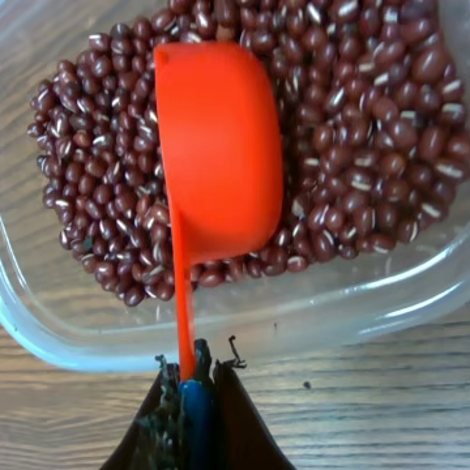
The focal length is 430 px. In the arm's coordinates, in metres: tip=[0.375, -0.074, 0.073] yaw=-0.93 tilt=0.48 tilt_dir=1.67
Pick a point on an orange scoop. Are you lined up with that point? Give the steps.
Orange scoop: at (216, 98)
Spot straight below the gripper: (295, 284)
Offset right in the image ≈ -0.009 m
Offset up in the image ≈ 0.065 m
Image right, in the arm's axes = (cos(yaw), sin(yaw)) = (cos(-0.93), sin(-0.93)) = (0.598, -0.802)
Image up, in the arm's axes = (-sin(yaw), cos(yaw)) = (0.802, 0.598)
Move = offset right × image right + offset up × image up = -0.009 × (0.598, -0.802) + 0.065 × (0.802, 0.598) = (0.047, 0.046) m
Target = tip + move = (0.375, -0.074) + (0.047, 0.046) = (0.422, -0.028) m
Distance to move = √(0.047² + 0.046²) = 0.066 m
Lined up (within 0.02 m)? 0.066 ≥ 0.02, so no
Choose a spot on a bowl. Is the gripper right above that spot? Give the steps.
Bowl: at (351, 300)
Spot straight below the gripper: (295, 284)
Offset right in the image ≈ 0.021 m
Offset up in the image ≈ -0.003 m
Image right, in the arm's axes = (cos(yaw), sin(yaw)) = (cos(-0.93), sin(-0.93)) = (0.598, -0.802)
Image up, in the arm's axes = (-sin(yaw), cos(yaw)) = (0.802, 0.598)
Move = offset right × image right + offset up × image up = 0.021 × (0.598, -0.802) + (-0.003) × (0.802, 0.598) = (0.010, -0.019) m
Target = tip + move = (0.375, -0.074) + (0.010, -0.019) = (0.385, -0.093) m
Distance to move = √(0.010² + (-0.019)²) = 0.021 m
Lined up (within 0.02 m)? 0.021 ≥ 0.02, so no
